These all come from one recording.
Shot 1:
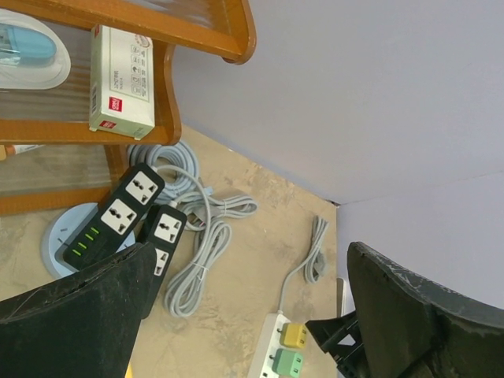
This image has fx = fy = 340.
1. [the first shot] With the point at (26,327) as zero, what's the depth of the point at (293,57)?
around 0.387 meters
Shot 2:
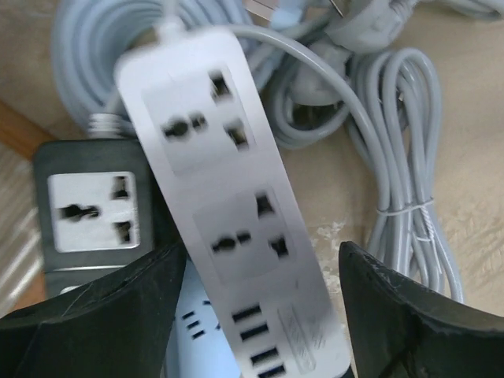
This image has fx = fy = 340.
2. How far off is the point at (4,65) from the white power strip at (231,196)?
around 0.181 meters
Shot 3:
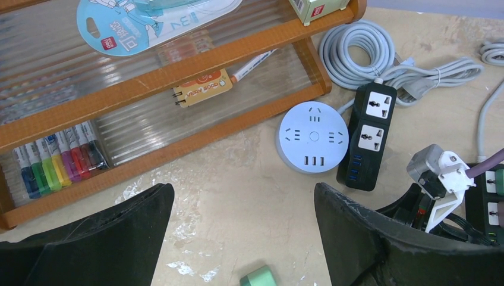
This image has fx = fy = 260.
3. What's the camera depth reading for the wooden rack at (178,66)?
around 0.242 meters
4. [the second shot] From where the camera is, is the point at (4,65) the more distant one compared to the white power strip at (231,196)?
yes
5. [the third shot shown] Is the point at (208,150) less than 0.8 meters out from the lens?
yes
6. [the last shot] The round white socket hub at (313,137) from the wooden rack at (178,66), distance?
around 0.221 meters
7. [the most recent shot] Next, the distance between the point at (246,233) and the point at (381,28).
around 0.395 meters
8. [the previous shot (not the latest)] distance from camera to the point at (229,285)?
around 0.145 meters
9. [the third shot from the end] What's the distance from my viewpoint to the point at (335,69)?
around 0.474 meters
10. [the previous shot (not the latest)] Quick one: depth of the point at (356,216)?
around 0.226 meters
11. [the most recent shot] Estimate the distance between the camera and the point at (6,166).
around 0.349 meters
